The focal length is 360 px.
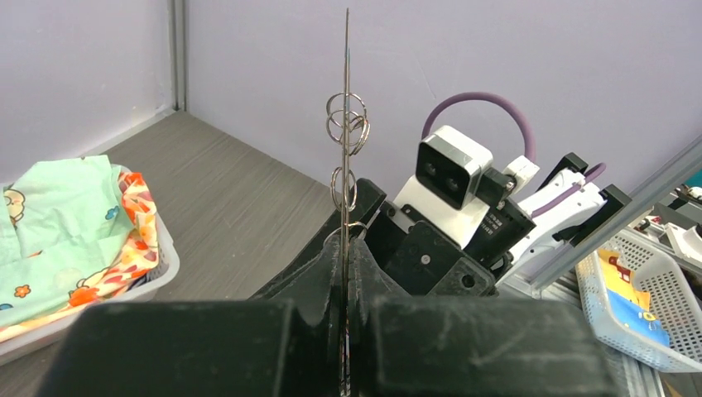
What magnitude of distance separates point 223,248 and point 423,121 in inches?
18.44

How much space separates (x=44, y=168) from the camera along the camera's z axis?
1.790 feet

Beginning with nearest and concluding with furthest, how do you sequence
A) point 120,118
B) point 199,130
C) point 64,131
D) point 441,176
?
point 441,176 < point 64,131 < point 120,118 < point 199,130

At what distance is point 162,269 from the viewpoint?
1.793 ft

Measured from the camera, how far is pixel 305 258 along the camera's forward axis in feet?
0.749

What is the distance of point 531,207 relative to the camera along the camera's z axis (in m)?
0.413

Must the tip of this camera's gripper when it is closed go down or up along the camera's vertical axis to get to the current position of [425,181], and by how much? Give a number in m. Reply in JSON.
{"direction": "up", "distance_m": 0.031}

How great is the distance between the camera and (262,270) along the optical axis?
26.66 inches

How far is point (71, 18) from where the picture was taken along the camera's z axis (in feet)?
1.967

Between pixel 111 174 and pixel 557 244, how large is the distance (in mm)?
703

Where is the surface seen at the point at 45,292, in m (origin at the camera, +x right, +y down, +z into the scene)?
(-0.412, 0.124, 0.477)

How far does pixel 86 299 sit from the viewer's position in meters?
0.469

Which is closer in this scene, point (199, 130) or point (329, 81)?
point (329, 81)

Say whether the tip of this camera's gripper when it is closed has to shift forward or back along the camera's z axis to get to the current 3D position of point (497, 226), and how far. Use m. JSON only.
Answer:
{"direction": "forward", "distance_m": 0.130}

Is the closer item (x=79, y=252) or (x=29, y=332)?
(x=29, y=332)

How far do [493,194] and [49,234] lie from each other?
1.981 feet

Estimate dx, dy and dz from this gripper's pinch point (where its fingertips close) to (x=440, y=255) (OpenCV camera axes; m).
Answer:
(0.059, 0.017, 0.077)

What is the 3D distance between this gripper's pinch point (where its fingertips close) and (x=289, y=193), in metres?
0.699

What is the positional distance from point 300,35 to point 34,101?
19.14 inches

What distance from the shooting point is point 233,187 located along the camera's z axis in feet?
2.609

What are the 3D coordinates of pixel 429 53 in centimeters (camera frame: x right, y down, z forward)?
(14.4, -27.1, 65.4)

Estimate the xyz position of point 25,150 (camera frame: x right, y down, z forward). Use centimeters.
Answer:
(-58.4, -8.9, 63.5)

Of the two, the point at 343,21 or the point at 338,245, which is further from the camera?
the point at 343,21

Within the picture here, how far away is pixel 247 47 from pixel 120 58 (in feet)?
0.832

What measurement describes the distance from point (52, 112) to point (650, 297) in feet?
4.644

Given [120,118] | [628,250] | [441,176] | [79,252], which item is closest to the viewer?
[441,176]

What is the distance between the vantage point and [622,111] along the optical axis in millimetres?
591
